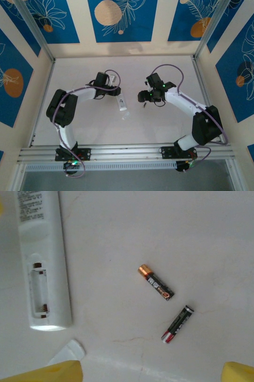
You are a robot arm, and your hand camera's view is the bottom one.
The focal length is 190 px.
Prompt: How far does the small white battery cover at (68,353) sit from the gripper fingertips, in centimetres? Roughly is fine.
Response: 16 centimetres

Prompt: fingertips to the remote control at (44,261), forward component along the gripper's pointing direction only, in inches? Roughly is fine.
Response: 5 inches

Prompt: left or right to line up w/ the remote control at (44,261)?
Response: Left

